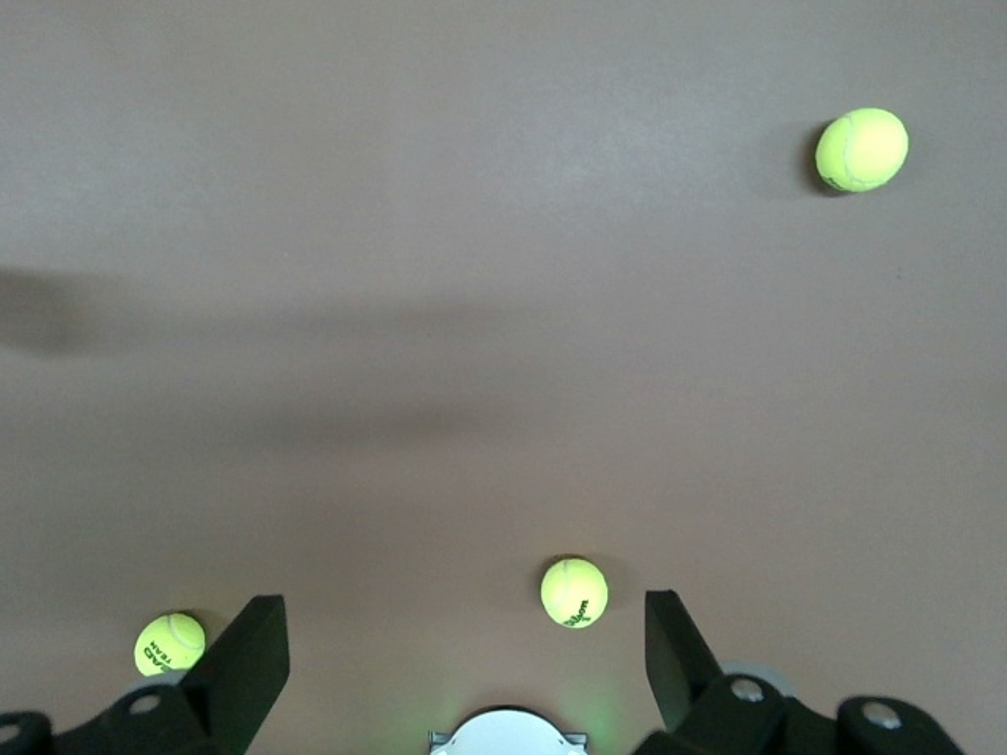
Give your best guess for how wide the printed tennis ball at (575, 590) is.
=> 2.6 inches
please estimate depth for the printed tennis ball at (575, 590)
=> 23.8 inches
